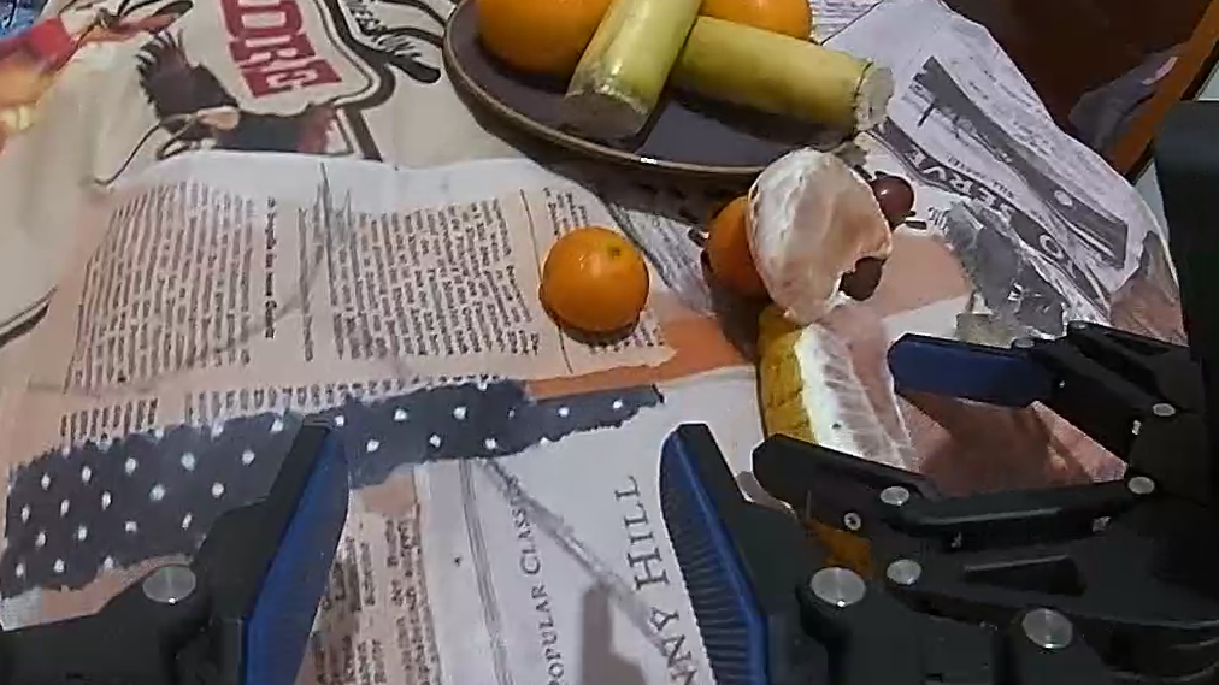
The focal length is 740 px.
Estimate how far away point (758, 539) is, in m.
0.086
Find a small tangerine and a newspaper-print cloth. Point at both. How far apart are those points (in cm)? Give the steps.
Small tangerine: pixel (594, 281), depth ≈ 22.3 cm
Newspaper-print cloth: pixel (266, 323), depth ≈ 21.0 cm
Gap in the image plane ≈ 9.8 cm
Depth gap = 22.3 - 21.0 = 1.3 cm
Distance = sqrt(gap in the image plane^2 + depth gap^2) = sqrt(9.8^2 + 1.3^2) = 9.9 cm
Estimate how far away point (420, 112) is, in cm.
29.0
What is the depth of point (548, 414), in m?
0.209
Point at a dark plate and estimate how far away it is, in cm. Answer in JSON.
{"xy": [700, 142], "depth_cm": 30.3}
